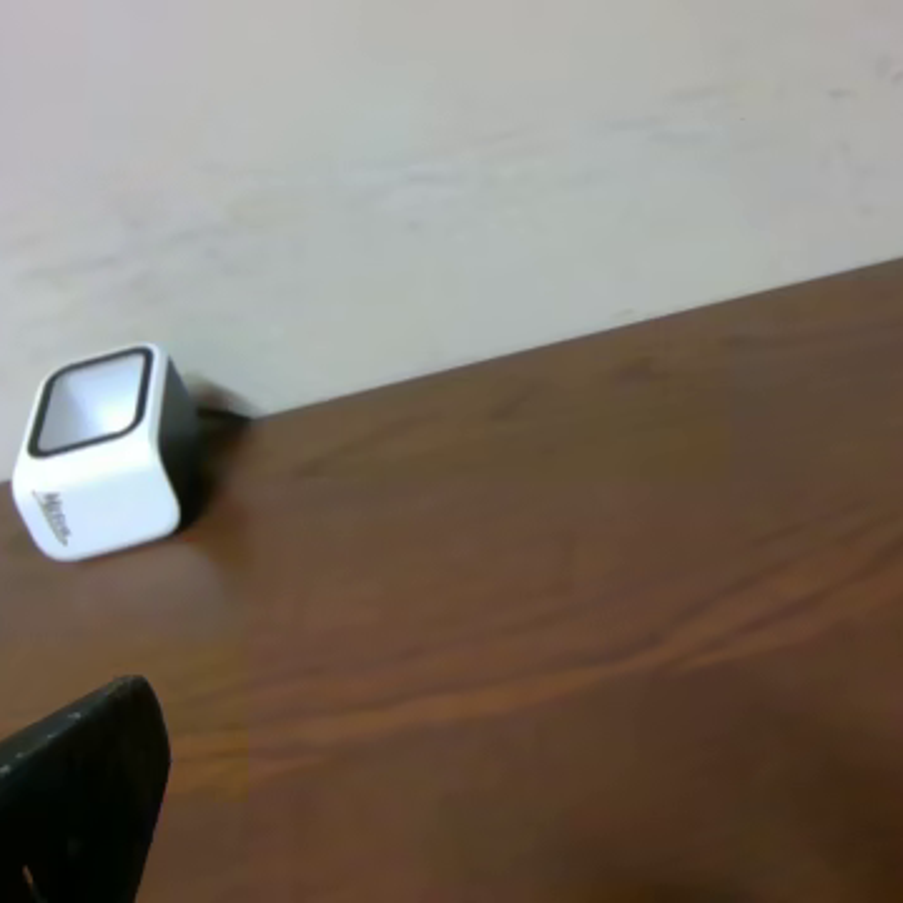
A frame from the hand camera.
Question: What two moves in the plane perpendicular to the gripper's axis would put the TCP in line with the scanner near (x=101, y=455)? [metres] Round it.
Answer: left: 0.26 m, down: 0.12 m

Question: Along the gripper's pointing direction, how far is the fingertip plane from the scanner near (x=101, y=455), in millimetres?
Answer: 340 mm

